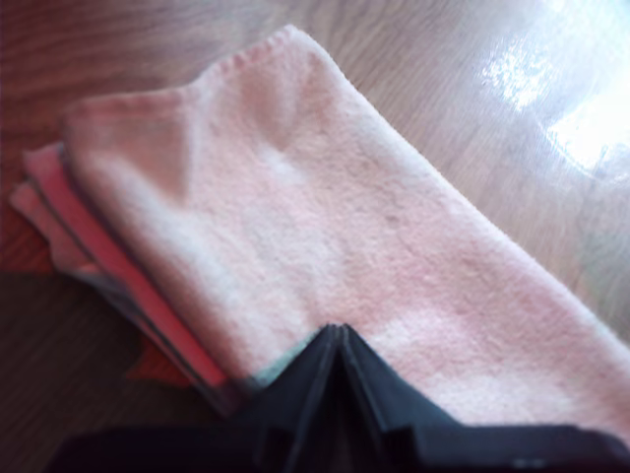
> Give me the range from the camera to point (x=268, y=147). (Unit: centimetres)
15.2
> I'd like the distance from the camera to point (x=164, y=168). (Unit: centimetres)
13.1
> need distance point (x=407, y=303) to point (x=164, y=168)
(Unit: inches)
3.4
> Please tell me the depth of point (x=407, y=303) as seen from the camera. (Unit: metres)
0.146
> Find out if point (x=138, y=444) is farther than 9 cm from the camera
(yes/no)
No
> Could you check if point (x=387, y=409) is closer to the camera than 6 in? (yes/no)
Yes
